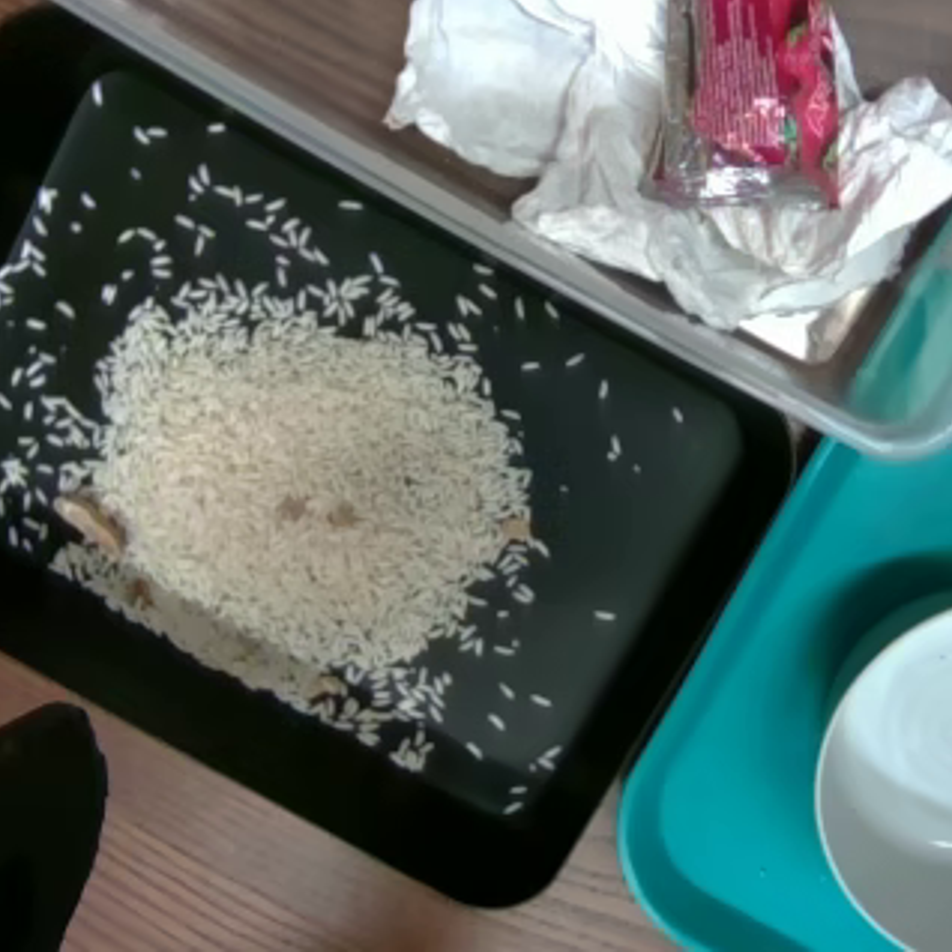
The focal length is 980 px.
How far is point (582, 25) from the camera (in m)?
0.291
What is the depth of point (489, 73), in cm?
29.5
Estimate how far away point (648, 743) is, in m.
0.318
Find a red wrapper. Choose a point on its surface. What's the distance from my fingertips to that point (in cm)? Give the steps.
Where the fingertips would meet: at (564, 760), depth ≈ 9.5 cm
Red wrapper: at (746, 10), depth ≈ 26.0 cm
Forward = object depth − fingertip depth = 26.0 − 9.5 = 16.5 cm
Right of the fingertips ≈ 4.7 cm
Down from the fingertips ≈ -14.3 cm
Distance = √(forward² + right² + down²) = √(16.5² + 4.7² + (-14.3)²) = 22.3 cm
